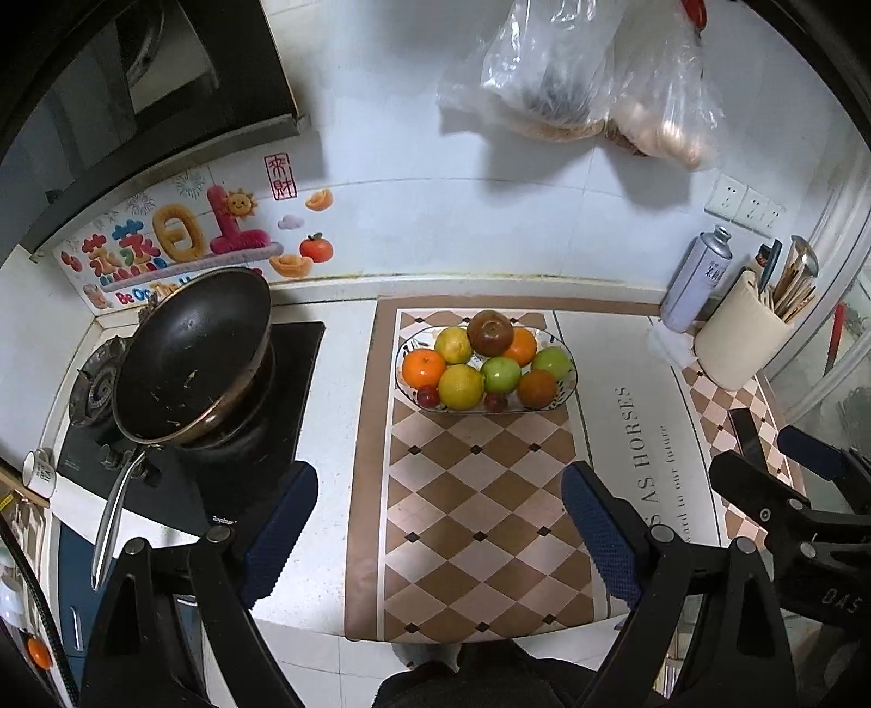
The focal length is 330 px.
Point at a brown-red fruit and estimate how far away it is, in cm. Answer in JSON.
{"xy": [489, 331], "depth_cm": 44.1}
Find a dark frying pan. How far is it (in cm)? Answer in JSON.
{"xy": [191, 353], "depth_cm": 46.5}
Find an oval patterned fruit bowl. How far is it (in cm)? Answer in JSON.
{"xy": [569, 377], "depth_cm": 48.9}
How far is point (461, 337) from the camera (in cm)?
48.5
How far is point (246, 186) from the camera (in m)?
0.414
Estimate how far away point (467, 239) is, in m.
0.534
